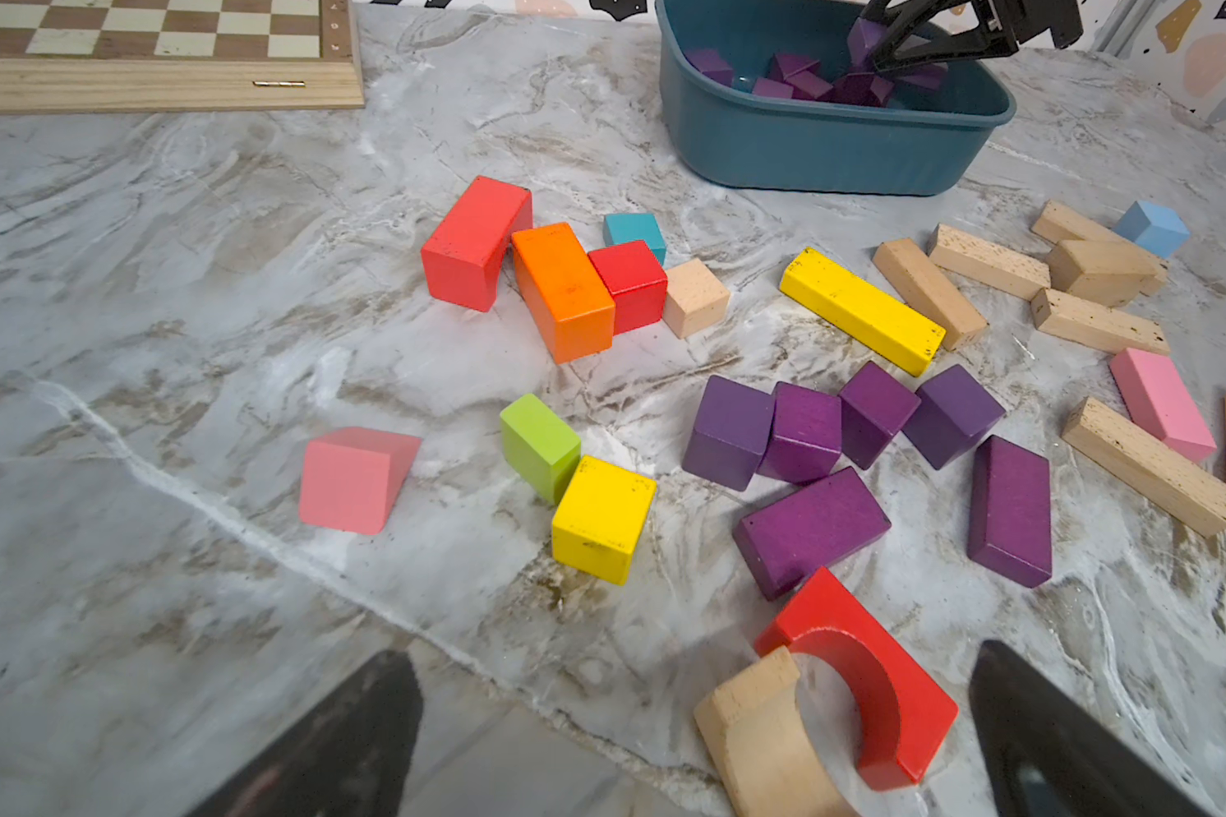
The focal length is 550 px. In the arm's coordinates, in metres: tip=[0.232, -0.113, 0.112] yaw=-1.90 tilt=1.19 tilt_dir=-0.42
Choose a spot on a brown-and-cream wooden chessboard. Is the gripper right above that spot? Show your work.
Brown-and-cream wooden chessboard: pixel (43, 30)
Where the gripper would land: (629, 763)
Error right in the image ≈ -0.328 m
Error up in the image ≈ 0.288 m
Image right, in the arm's axes = (cos(yaw), sin(yaw)) = (cos(-1.90), sin(-1.90)) = (-0.323, -0.946)
Image up, in the arm's axes = (-sin(yaw), cos(yaw)) = (0.946, -0.323)
Move = error right × image right + error up × image up = -0.328 × (-0.323, -0.946) + 0.288 × (0.946, -0.323) = (0.378, 0.217) m
New position = tip + move = (0.232, -0.113) + (0.378, 0.217) = (0.610, 0.104) m
Length of the move = √(0.378² + 0.217²) = 0.436 m
Lined up (within 0.02 m)? 0.436 ≥ 0.02, so no
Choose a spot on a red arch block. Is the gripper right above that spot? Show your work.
Red arch block: pixel (827, 626)
Where the gripper would land: (629, 763)
Error right in the image ≈ 0.060 m
Error up in the image ≈ 0.033 m
Image right, in the arm's axes = (cos(yaw), sin(yaw)) = (cos(-1.90), sin(-1.90)) = (-0.323, -0.946)
Image up, in the arm's axes = (-sin(yaw), cos(yaw)) = (0.946, -0.323)
Move = error right × image right + error up × image up = 0.060 × (-0.323, -0.946) + 0.033 × (0.946, -0.323) = (0.012, -0.067) m
New position = tip + move = (0.232, -0.113) + (0.012, -0.067) = (0.244, -0.180) m
Length of the move = √(0.012² + (-0.067)²) = 0.068 m
Lined up (within 0.02 m)? 0.068 ≥ 0.02, so no
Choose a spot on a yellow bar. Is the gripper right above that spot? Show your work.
Yellow bar: pixel (844, 297)
Where the gripper would land: (629, 763)
Error right in the image ≈ 0.102 m
Error up in the image ≈ 0.199 m
Image right, in the arm's axes = (cos(yaw), sin(yaw)) = (cos(-1.90), sin(-1.90)) = (-0.323, -0.946)
Image up, in the arm's axes = (-sin(yaw), cos(yaw)) = (0.946, -0.323)
Move = error right × image right + error up × image up = 0.102 × (-0.323, -0.946) + 0.199 × (0.946, -0.323) = (0.155, -0.161) m
New position = tip + move = (0.232, -0.113) + (0.155, -0.161) = (0.387, -0.274) m
Length of the move = √(0.155² + (-0.161)²) = 0.223 m
Lined up (within 0.02 m)? 0.223 ≥ 0.02, so no
